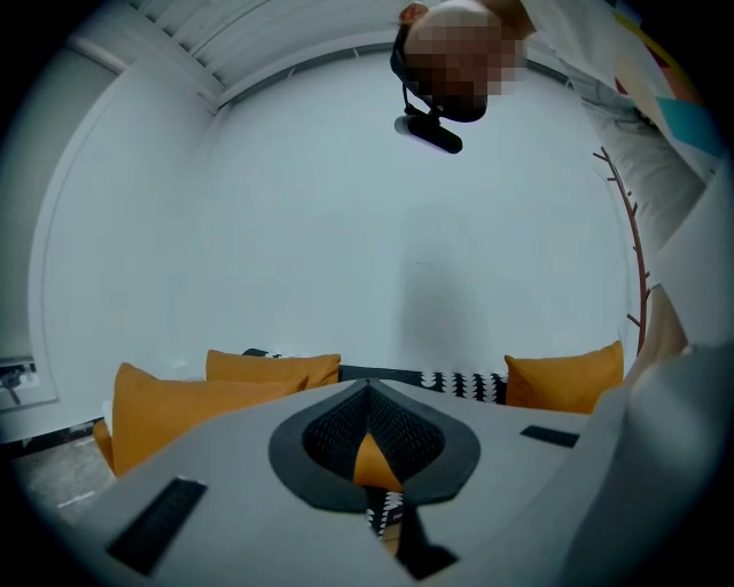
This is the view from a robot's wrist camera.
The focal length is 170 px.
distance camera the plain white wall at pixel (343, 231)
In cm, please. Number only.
62.6

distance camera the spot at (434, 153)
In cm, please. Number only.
56.5

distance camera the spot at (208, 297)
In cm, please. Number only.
76.8

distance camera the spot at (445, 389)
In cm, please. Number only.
46.8

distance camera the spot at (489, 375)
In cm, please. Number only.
47.6

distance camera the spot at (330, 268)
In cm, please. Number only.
62.7

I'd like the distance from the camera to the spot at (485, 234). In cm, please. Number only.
52.3

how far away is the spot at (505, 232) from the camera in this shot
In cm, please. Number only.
50.8

